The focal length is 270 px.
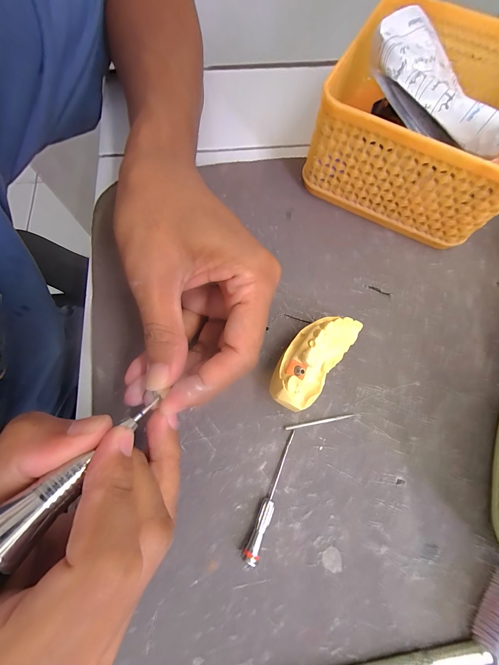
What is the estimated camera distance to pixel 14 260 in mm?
249

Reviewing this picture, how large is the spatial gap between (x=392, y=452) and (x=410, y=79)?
0.218 metres

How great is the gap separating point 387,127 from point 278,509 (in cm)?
21.7

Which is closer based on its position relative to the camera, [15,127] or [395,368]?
[395,368]

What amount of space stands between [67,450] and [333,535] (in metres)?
0.138

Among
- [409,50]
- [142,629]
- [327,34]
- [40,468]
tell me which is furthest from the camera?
[327,34]

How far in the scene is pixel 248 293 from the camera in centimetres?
12.2

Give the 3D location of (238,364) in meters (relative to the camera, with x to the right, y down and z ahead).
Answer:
(-0.005, 0.014, 0.118)

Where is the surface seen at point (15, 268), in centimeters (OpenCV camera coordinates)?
(-22.1, -6.0, 25.4)

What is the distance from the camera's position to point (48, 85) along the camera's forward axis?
0.211m

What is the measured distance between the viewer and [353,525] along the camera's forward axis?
5.77 inches

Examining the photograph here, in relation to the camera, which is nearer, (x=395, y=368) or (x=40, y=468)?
(x=40, y=468)

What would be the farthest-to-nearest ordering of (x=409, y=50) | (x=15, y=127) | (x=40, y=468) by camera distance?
(x=15, y=127), (x=409, y=50), (x=40, y=468)

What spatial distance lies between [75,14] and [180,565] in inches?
13.74

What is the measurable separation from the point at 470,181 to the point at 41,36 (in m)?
0.282

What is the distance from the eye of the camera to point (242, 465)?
0.507ft

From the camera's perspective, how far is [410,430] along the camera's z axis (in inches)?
6.34

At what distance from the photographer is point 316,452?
0.514 ft

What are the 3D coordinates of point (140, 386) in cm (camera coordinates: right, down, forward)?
(-5.3, 2.7, 13.3)

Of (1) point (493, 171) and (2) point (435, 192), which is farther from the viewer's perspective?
(2) point (435, 192)

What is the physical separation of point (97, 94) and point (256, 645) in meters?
0.417

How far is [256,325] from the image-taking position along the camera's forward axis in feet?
0.399

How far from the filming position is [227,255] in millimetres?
123
